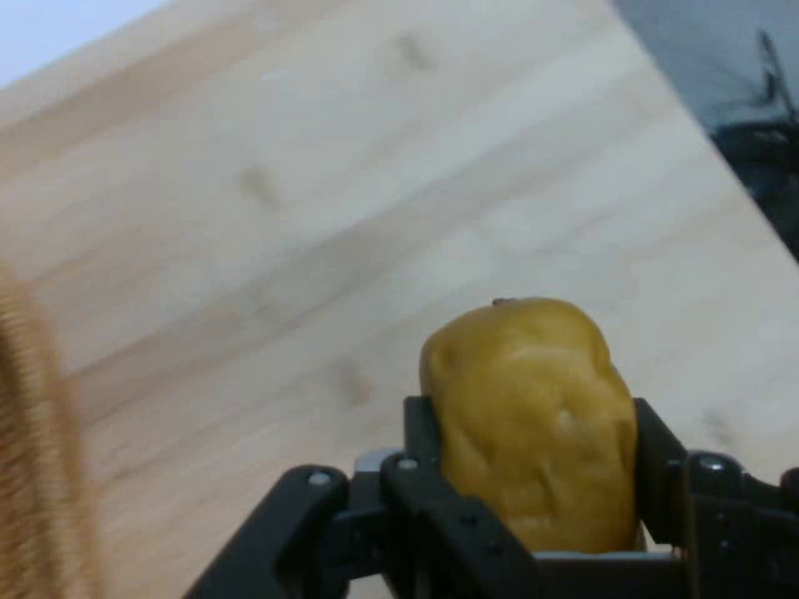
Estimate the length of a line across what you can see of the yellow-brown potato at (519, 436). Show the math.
True size ≈ 4.2 cm
Edges: (441, 456), (633, 408)
Apparent size = sqrt((633 - 441)^2 + (456 - 408)^2) = 198 px
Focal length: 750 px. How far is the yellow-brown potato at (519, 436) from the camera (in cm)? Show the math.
Distance from the camera = focal length * true size / apparent size = 750 * 4.2 / 198 = 15.9 cm
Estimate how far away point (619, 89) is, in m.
0.34
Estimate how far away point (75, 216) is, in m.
0.33
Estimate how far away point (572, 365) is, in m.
0.16
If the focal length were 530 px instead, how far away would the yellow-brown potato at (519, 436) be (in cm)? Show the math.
Distance from the camera = focal length * true size / apparent size = 530 * 4.2 / 198 = 11.2 cm
